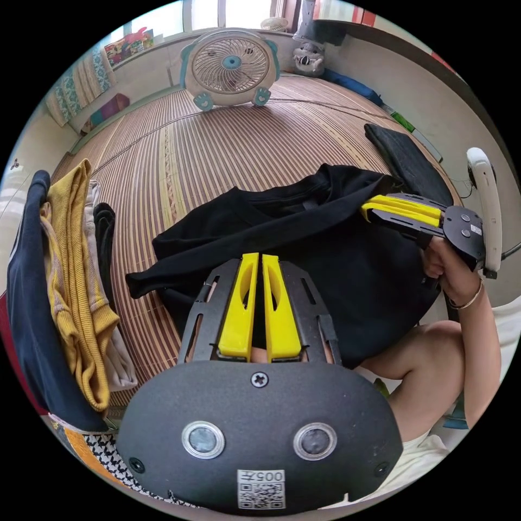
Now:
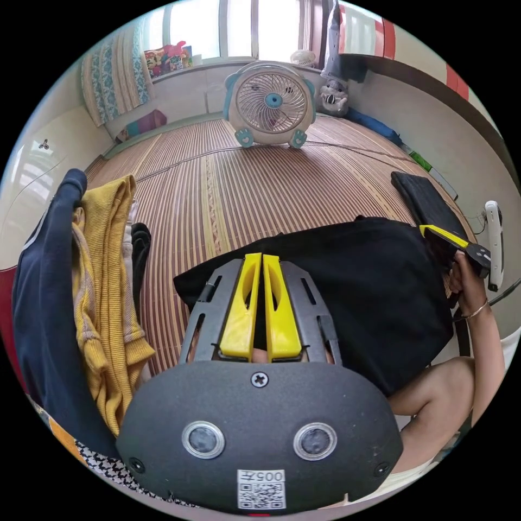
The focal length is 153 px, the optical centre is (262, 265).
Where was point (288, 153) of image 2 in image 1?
[251, 111]
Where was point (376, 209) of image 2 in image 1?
[346, 159]
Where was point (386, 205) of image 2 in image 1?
[357, 156]
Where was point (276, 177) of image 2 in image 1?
[235, 135]
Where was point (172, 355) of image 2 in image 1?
[141, 323]
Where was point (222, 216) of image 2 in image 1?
[177, 180]
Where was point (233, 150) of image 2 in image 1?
[192, 116]
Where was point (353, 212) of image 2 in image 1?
[320, 163]
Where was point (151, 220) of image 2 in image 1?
[115, 199]
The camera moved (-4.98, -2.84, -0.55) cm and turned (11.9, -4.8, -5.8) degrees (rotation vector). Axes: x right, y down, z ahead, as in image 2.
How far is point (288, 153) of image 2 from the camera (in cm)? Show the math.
Same point in image 1: (251, 111)
Lens distortion: too large to triangulate
Depth by eye ≈ 47.8 cm
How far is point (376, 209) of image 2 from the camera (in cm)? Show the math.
Same point in image 1: (346, 159)
Lens distortion: too large to triangulate
Depth by eye ≈ 35.6 cm
